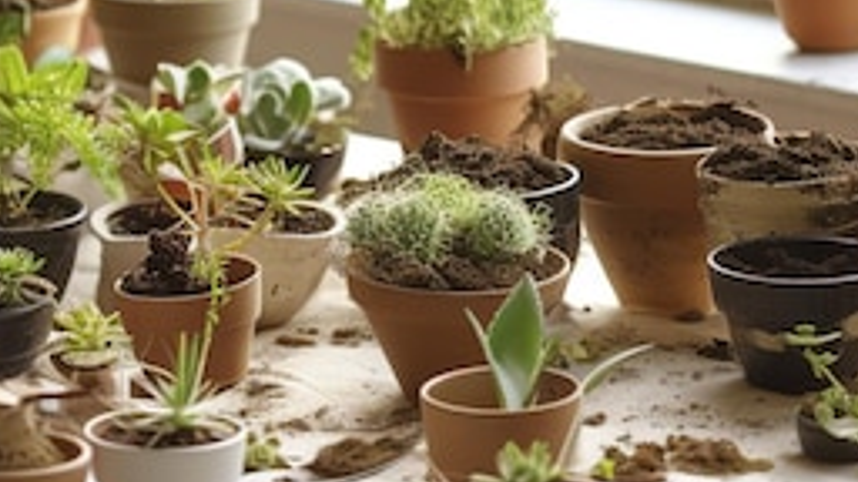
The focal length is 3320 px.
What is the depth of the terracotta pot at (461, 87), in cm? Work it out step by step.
Edge pixels: (376, 81), (549, 75)
Physical size ≈ 16.0 cm
Apparent size = √((549 - 376)² + (81 - 75)²) = 173 px
Distance from the camera = focal length · physical size / apparent size = 3320 · 16.0 / 173 = 307.1 cm
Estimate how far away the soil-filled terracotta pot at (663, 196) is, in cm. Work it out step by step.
Edge pixels: (666, 99), (666, 319)
Physical size ≈ 18.6 cm
Apparent size = 319 - 99 = 220 px
Distance from the camera = focal length · physical size / apparent size = 3320 · 18.6 / 220 = 280.7 cm
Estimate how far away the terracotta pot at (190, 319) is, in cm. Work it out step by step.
Edge pixels: (114, 303), (261, 303)
Physical size ≈ 11.6 cm
Apparent size = 261 - 114 = 147 px
Distance from the camera = focal length · physical size / apparent size = 3320 · 11.6 / 147 = 262.0 cm
